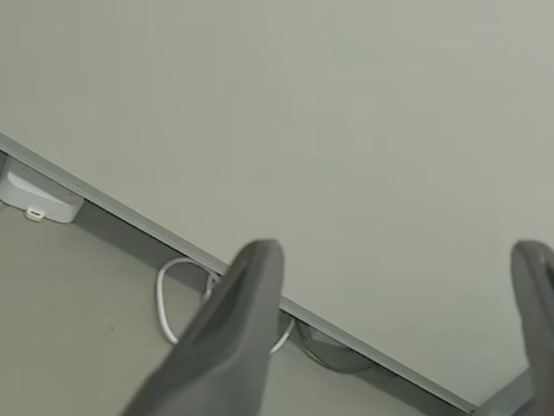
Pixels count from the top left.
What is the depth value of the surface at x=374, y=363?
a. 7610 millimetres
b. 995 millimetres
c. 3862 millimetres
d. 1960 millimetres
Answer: b.
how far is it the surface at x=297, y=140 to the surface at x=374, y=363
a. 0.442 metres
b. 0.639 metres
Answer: a.
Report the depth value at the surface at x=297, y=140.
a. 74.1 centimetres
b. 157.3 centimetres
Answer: a.
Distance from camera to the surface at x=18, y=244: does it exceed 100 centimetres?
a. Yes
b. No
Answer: b.
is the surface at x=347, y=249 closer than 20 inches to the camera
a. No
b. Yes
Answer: a.
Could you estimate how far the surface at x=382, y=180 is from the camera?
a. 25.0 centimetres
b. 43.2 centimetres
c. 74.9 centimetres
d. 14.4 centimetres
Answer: c.
